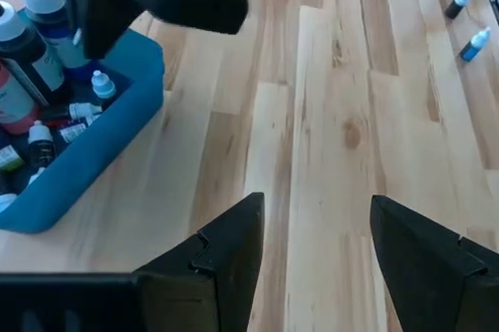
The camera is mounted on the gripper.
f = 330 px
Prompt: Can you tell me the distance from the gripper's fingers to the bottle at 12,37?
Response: 28.3 cm in a straight line.

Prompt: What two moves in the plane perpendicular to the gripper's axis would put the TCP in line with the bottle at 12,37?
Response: The gripper should go 22.5 cm to the left and 5.6 cm up.

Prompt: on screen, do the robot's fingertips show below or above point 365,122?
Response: In the photo, the robot's fingertips are below point 365,122.

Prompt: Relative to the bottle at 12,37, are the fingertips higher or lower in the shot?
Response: In the shot, the fingertips appear lower than the bottle at 12,37.

